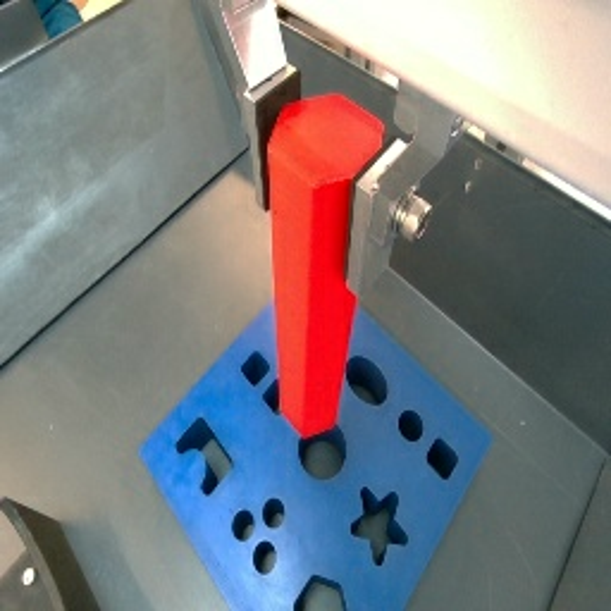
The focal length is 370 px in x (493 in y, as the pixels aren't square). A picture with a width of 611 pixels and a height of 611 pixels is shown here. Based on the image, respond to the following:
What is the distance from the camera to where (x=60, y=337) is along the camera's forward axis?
0.457 m

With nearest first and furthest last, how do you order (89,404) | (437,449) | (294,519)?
(294,519)
(437,449)
(89,404)

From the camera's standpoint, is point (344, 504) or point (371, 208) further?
point (344, 504)

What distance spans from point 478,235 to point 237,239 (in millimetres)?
300

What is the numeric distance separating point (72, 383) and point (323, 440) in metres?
0.294

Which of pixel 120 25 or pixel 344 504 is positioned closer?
pixel 344 504

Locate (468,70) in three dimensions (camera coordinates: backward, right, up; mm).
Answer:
(-69, 32, 33)

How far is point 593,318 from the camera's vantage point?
1.054 feet

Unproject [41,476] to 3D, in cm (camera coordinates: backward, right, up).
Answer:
(-38.5, -26.8, -13.4)

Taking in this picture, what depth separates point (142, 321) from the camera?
18.20 inches

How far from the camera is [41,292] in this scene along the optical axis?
45.4 centimetres

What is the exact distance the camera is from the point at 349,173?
11.4cm

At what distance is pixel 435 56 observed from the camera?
0.072m

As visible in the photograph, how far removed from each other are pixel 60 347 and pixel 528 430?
538 millimetres

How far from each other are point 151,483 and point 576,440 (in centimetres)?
43.8

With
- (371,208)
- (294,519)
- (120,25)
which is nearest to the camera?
(371,208)

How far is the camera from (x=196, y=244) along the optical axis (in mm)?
512

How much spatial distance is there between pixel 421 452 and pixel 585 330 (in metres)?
0.169

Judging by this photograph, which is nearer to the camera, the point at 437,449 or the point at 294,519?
the point at 294,519

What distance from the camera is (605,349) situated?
32.7cm

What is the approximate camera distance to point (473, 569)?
33.6cm

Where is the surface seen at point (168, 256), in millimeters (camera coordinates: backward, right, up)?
(-505, -177, 50)

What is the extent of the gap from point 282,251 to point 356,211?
37 millimetres
